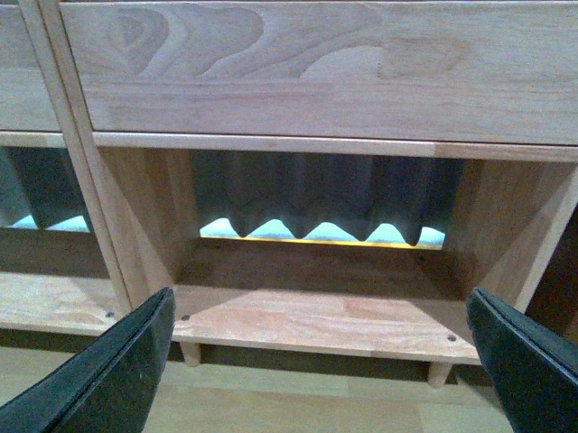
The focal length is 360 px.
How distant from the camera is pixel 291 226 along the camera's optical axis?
85.2 centimetres

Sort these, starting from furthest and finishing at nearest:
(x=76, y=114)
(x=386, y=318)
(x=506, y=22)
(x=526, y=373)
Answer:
(x=386, y=318), (x=76, y=114), (x=506, y=22), (x=526, y=373)

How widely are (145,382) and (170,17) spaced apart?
351 millimetres

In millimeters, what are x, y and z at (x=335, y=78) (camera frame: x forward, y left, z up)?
(353, -45, 141)

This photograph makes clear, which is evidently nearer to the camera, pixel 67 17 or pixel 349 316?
pixel 67 17

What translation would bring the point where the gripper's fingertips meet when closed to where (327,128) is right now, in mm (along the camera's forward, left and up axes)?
(281, -32, 120)

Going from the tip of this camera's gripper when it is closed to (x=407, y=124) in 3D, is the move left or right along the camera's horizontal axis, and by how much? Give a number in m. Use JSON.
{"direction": "right", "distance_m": 0.115}

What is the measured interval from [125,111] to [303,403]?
0.581 m

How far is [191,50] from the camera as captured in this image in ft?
1.151

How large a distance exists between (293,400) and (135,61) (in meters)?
0.615

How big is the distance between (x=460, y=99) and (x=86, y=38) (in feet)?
1.235

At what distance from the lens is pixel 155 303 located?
0.090m

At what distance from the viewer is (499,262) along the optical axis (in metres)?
0.542

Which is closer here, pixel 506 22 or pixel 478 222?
pixel 506 22

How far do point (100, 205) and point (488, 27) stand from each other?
47.2 centimetres

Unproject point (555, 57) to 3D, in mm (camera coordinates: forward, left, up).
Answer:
(328, -245, 151)

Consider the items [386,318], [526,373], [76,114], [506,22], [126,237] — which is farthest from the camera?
[386,318]

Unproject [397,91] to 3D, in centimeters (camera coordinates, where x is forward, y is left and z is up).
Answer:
(35.5, -10.8, 12.8)

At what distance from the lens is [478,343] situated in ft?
0.316

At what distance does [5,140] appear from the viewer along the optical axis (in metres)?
0.414

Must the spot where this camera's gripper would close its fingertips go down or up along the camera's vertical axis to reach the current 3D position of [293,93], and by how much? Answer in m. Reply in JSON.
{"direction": "up", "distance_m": 0.152}

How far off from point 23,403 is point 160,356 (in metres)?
0.033

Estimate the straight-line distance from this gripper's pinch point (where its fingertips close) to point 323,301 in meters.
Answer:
0.595

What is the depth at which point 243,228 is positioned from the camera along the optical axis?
0.858 m

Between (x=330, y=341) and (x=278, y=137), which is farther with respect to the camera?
(x=330, y=341)

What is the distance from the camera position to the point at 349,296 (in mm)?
692

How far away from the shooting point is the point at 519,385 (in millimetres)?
81
